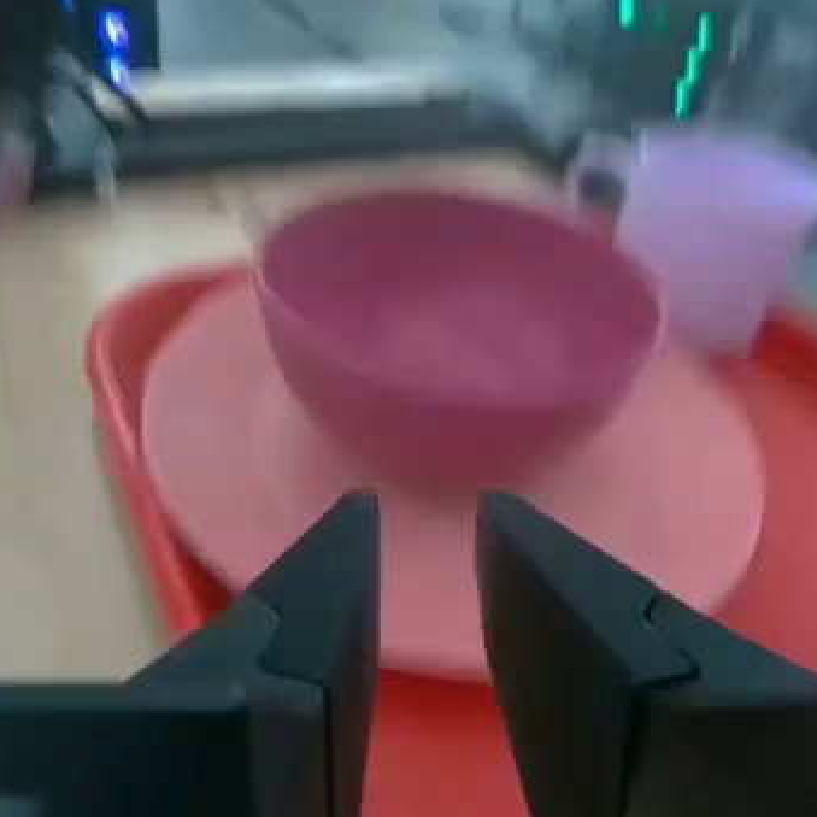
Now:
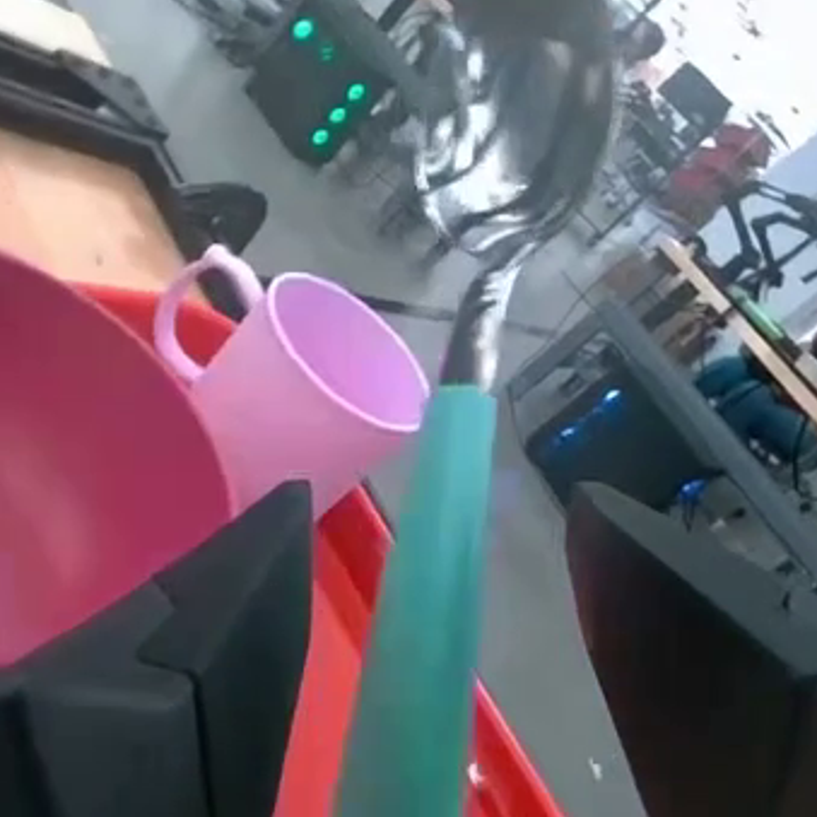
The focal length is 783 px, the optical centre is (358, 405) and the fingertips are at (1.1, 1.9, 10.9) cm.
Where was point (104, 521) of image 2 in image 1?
[566, 333]
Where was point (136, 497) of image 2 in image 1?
[583, 310]
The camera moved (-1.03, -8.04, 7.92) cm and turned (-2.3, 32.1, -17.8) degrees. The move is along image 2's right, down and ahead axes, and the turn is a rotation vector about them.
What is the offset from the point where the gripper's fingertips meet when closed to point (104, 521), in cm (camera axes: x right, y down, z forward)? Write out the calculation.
In image 1: (566, 333)
Lens distortion: small
Corrected for the turn = (566, 333) rotated by (2.3, -32.1, 17.8) degrees = (140, 298)
Shift in y = 298 - 521 = -223 px
Pixels from centre = 298 - 405 = -107 px
Depth = (focal length * move down - pixels from centre * move ahead) / shift = (783 * (-8.04) - (-107) * 7.92) / (-223) = (-6295.32 - (-847.44)) / (-223) = -5447.88 / (-223) = 24.4 cm
Right of the camera = (x - centre x) * depth / focal length = (104 - 358) * 24.4 / 783 = -7.9 cm
Down from the camera = (y - centre y) * depth / focal length = (521 - 405) * 24.4 / 783 = 3.6 cm
Offset = (right, down, depth) - fingertips = (-7.9, 3.6, 24.4) - (1.1, 1.9, 10.9) = (-9.0, 1.7, 13.5) cm
Is that point where the fingertips would close? no
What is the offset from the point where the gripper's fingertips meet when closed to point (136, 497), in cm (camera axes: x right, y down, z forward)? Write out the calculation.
In image 1: (583, 310)
Lens distortion: small
Corrected for the turn = (583, 310) rotated by (2.3, -32.1, 17.8) degrees = (164, 283)
Shift in y = 283 - 497 = -214 px
Pixels from centre = 283 - 405 = -122 px
Depth = (focal length * move down - pixels from centre * move ahead) / shift = (783 * (-8.04) - (-122) * 7.92) / (-214) = (-6295.32 - (-966.24)) / (-214) = -5329.08 / (-214) = 24.9 cm
Right of the camera = (x - centre x) * depth / focal length = (136 - 358) * 24.9 / 783 = -7.1 cm
Down from the camera = (y - centre y) * depth / focal length = (497 - 405) * 24.9 / 783 = 2.9 cm
Offset = (right, down, depth) - fingertips = (-7.1, 2.9, 24.9) - (1.1, 1.9, 10.9) = (-8.2, 1.0, 14.0) cm
Is that point where the fingertips would close? no
